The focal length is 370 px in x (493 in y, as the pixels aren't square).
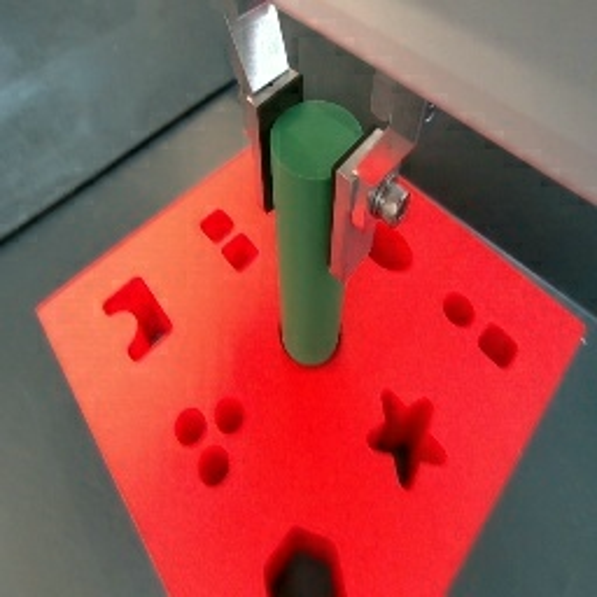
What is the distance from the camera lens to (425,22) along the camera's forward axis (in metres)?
0.071

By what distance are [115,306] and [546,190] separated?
0.302 metres

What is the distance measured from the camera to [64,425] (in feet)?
0.773

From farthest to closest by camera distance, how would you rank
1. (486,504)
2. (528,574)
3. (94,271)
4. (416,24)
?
1. (94,271)
2. (528,574)
3. (486,504)
4. (416,24)

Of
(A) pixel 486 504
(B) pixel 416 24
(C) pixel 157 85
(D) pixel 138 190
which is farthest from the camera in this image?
(C) pixel 157 85

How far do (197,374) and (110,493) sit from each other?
8.5 cm

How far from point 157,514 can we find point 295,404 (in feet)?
0.243

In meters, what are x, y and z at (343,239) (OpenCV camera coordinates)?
(0.017, -0.015, 0.121)

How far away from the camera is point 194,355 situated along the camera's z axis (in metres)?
0.199

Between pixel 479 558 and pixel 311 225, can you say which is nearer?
pixel 311 225

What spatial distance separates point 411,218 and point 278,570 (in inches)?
7.02

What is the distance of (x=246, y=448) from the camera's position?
0.176 metres

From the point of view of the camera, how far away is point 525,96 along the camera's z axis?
6.4 cm

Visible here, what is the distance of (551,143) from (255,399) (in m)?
0.152

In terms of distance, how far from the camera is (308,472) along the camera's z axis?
17.1 centimetres

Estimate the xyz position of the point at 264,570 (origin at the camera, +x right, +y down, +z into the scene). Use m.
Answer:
(-0.012, 0.088, 0.155)

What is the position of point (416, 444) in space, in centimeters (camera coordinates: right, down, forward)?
(6.7, 5.9, 19.5)

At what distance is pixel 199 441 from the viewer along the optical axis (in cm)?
17.8

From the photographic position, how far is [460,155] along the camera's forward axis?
297 mm

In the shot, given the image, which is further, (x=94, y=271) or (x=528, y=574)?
(x=94, y=271)

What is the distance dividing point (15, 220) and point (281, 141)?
300 mm

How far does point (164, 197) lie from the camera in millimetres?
332

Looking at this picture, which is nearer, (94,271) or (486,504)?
(486,504)
